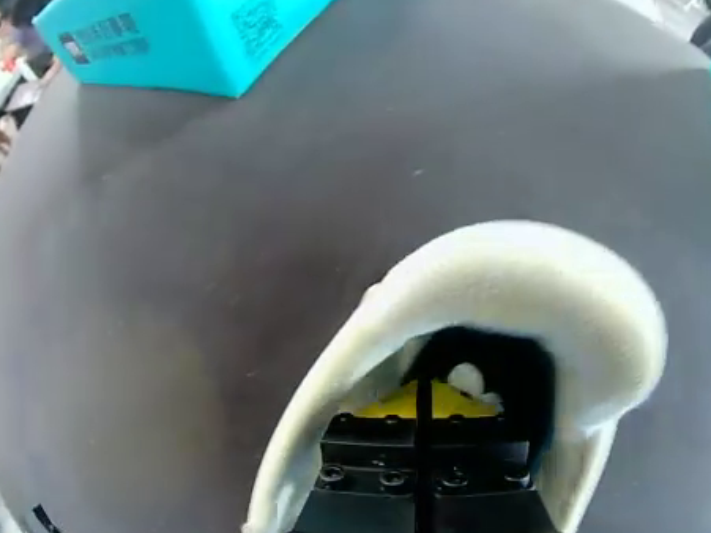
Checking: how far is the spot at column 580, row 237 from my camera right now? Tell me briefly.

About 15cm from the camera.

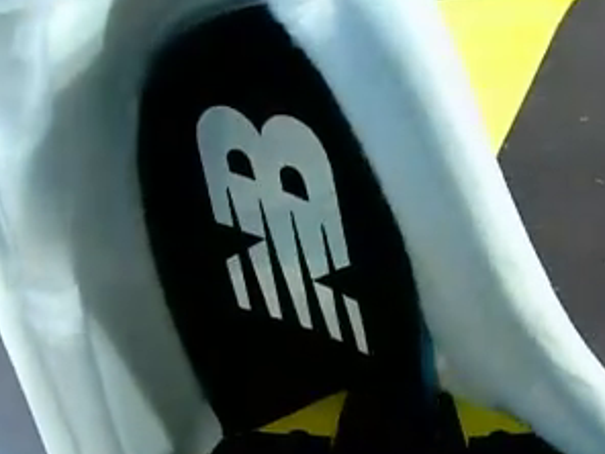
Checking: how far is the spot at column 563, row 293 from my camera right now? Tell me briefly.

About 12cm from the camera.

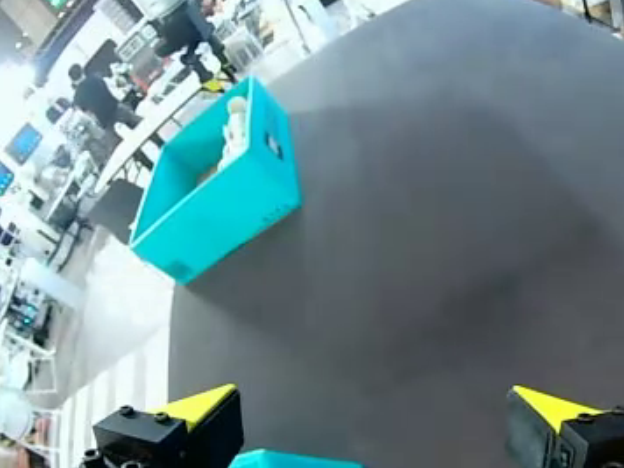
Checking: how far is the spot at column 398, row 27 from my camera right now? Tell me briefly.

About 85cm from the camera.

